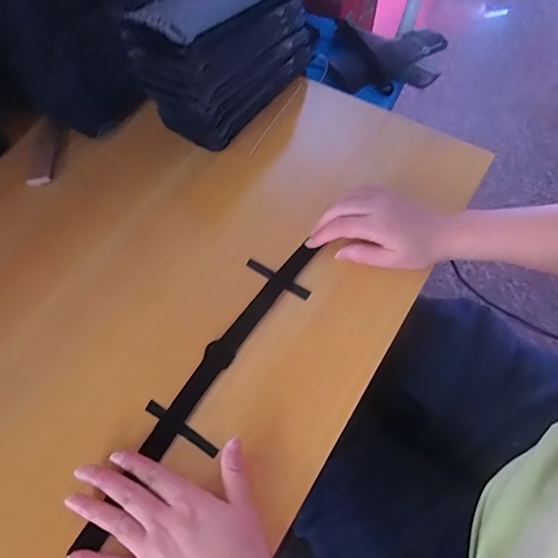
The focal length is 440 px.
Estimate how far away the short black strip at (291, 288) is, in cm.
42.8
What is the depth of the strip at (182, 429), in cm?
37.0
